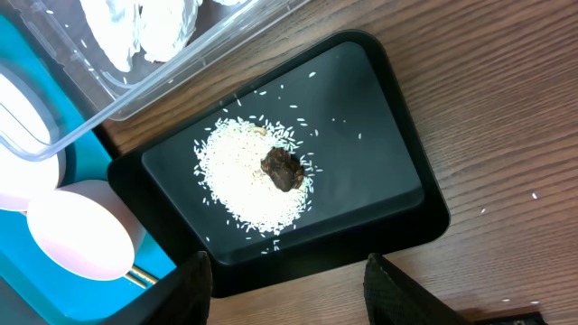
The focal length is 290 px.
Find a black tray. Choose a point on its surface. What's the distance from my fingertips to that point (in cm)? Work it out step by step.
Where the fingertips would meet: at (285, 268), depth ≈ 9.5 cm
Black tray: at (377, 212), depth ≈ 28.9 cm
Ahead = object depth − fingertip depth = 28.9 − 9.5 = 19.4 cm
Right of the fingertips ≈ 9.1 cm
Down from the fingertips ≈ 1.6 cm
Distance = √(ahead² + right² + down²) = √(19.4² + 9.1² + 1.6²) = 21.5 cm
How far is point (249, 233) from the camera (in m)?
0.328
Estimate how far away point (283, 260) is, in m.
0.322
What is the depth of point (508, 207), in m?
0.265
